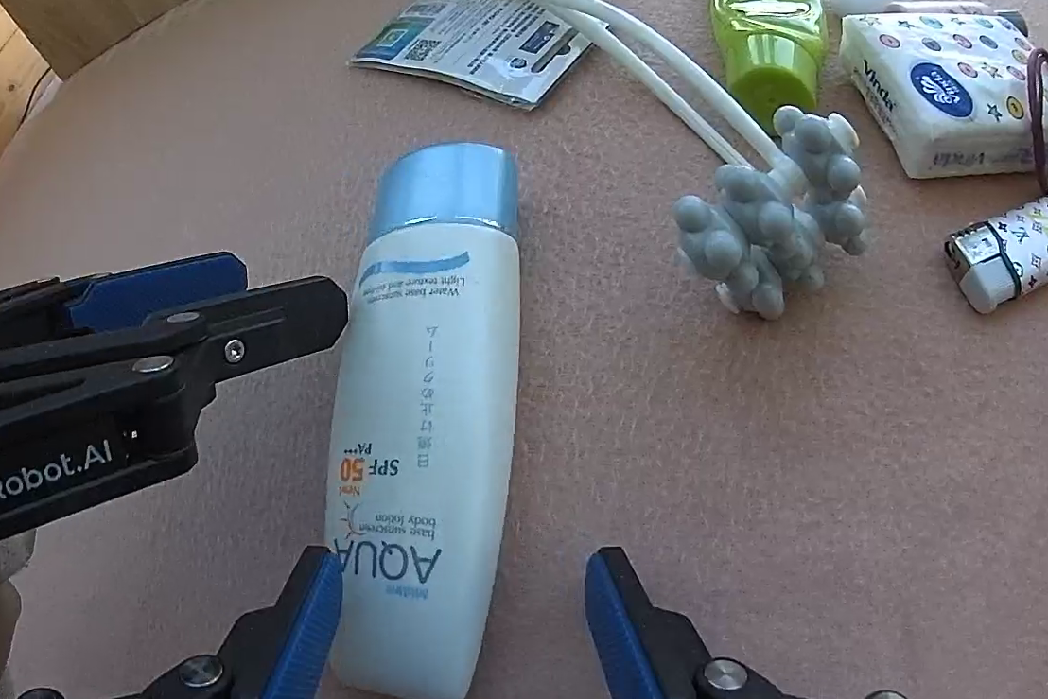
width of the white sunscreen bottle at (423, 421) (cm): 4
